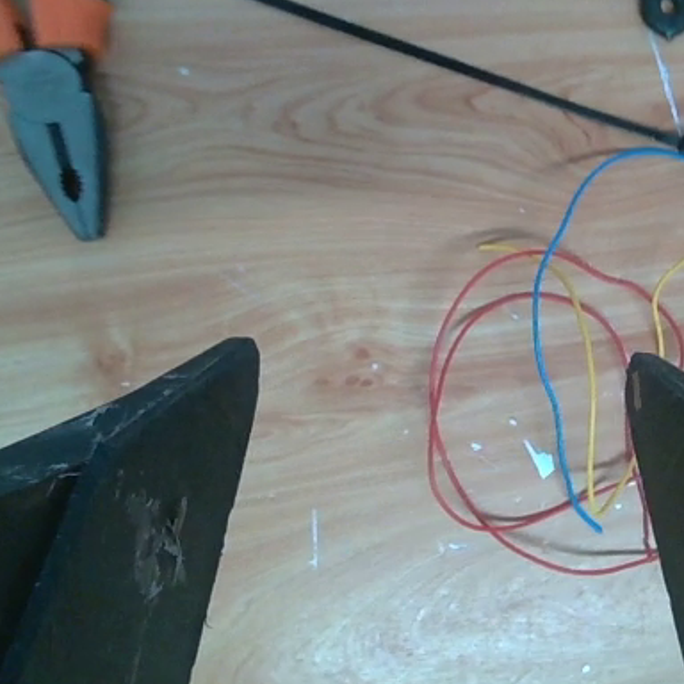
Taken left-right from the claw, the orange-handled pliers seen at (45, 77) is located 14.1 cm left.
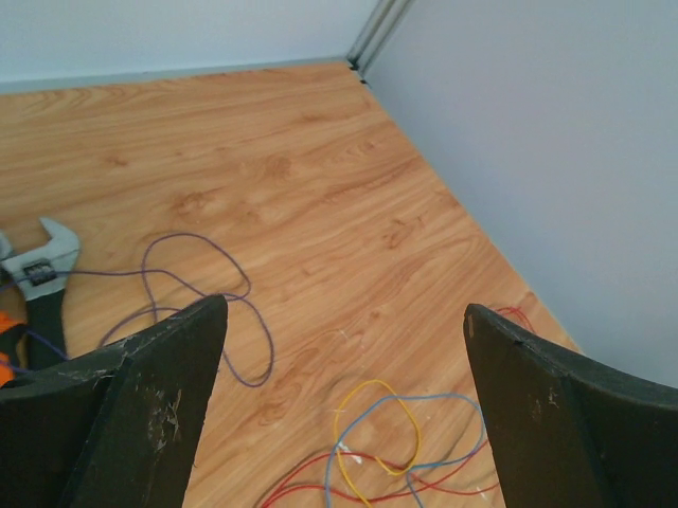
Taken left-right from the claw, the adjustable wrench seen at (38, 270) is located 21.3 cm left.
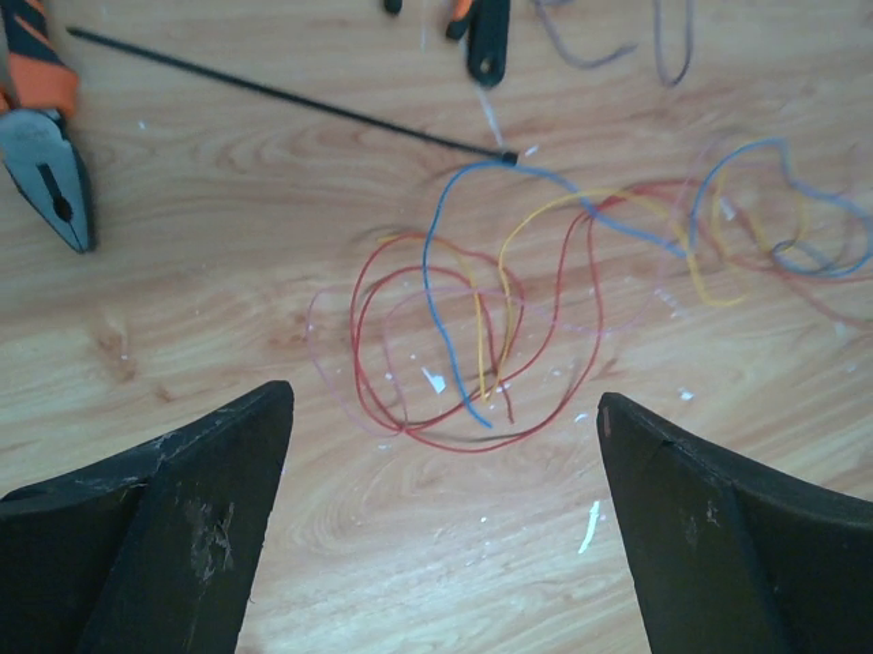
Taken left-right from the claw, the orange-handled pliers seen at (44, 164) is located 18.9 cm left.
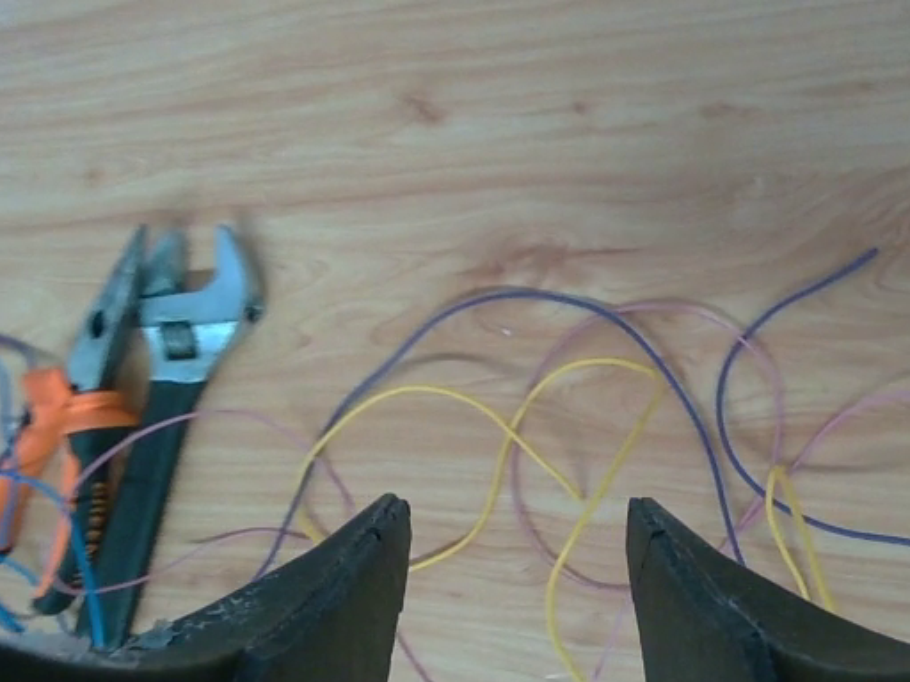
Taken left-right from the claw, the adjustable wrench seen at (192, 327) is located 11.7 cm left.
